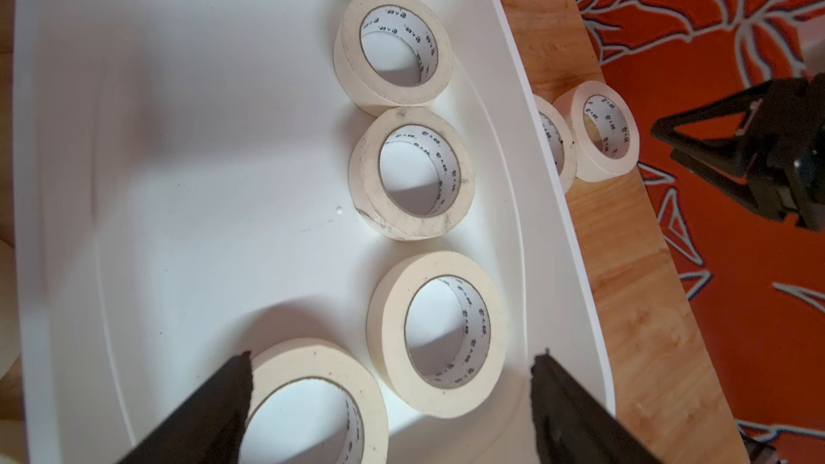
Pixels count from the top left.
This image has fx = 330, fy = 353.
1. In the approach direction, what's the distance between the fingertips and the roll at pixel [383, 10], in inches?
11.8 in.
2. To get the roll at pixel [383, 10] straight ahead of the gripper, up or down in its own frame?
Up.
